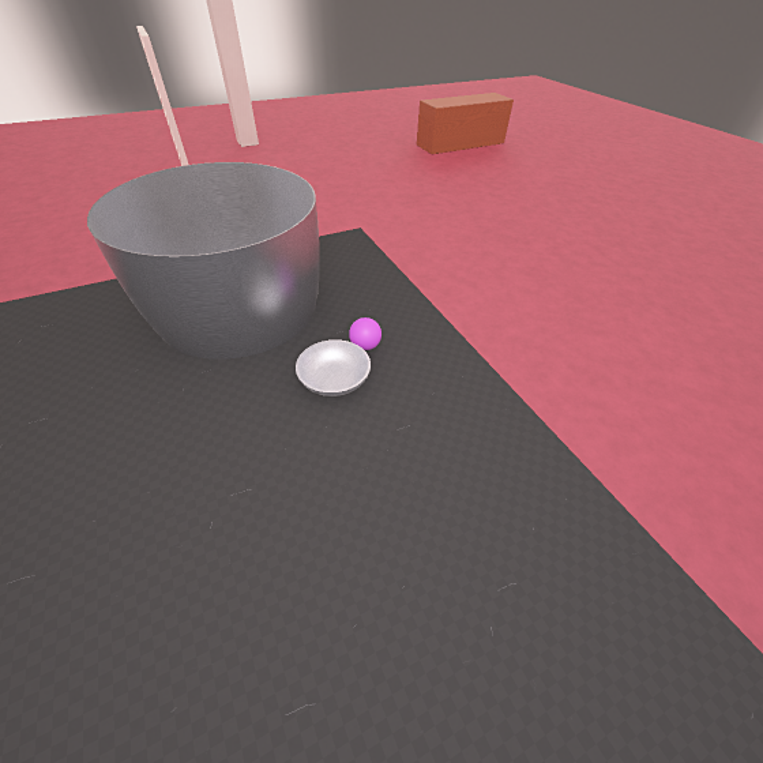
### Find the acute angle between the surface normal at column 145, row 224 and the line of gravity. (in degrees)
88°.

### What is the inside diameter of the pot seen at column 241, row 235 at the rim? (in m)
0.26 metres.

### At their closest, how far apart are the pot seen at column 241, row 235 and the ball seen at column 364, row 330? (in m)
0.07 metres.

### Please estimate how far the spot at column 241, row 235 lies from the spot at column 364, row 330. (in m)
0.30 metres.

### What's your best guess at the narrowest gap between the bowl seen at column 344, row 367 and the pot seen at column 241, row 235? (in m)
0.05 metres.

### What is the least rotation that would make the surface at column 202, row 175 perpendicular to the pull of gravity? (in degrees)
90°.

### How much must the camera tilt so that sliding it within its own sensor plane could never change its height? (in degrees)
43°.

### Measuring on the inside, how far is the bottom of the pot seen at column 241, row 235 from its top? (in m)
0.15 metres.

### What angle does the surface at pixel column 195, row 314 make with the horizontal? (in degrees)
86°.

